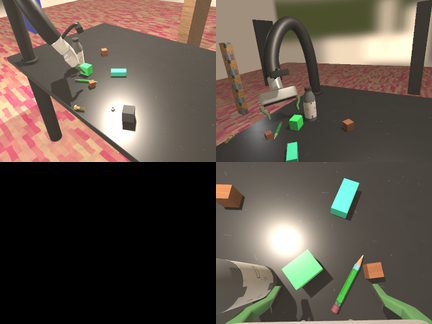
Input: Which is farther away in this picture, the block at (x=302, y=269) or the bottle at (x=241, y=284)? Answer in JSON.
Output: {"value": "block"}
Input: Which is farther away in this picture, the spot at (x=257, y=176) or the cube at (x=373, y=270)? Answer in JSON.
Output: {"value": "spot at (x=257, y=176)"}
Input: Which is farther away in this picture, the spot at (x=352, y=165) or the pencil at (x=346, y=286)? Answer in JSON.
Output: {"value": "spot at (x=352, y=165)"}
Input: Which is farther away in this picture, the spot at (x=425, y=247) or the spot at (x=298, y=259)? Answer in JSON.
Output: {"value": "spot at (x=425, y=247)"}
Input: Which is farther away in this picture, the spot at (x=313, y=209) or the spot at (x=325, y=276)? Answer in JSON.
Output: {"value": "spot at (x=313, y=209)"}
